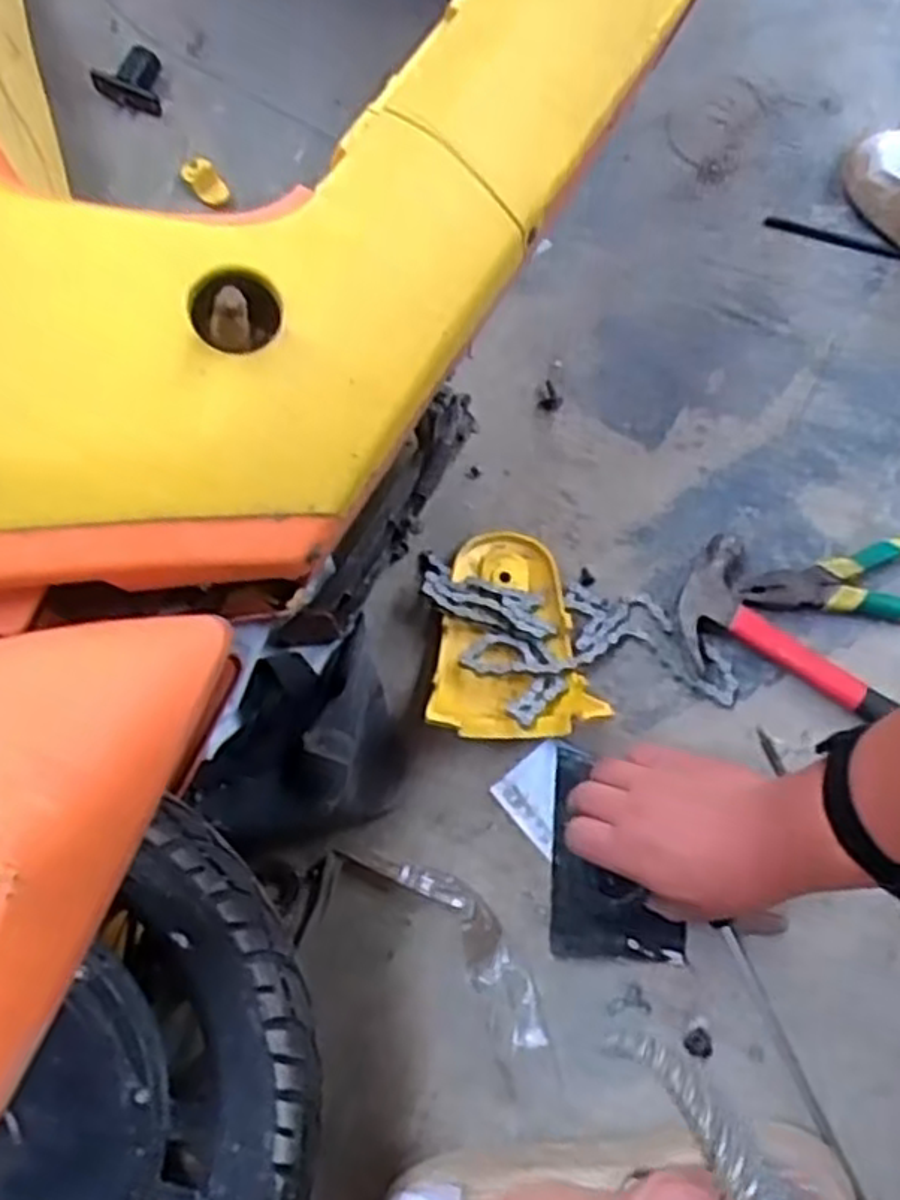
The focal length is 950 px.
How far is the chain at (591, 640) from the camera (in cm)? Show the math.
Edges: (419, 557), (737, 695)
Actual span ≈ 24.3 cm
Span in the image = √((737 - 419)² + (695 - 557)²) = 347 px
Depth = focal length · actual span / span in the image = 950 · 24.3 / 347 = 66.5 cm
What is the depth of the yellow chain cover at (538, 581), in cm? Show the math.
Edges: (515, 531), (515, 740)
Actual span ≈ 14.6 cm
Span in the image = 740 - 531 = 209 px
Depth = focal length · actual span / span in the image = 950 · 14.6 / 209 = 66.4 cm
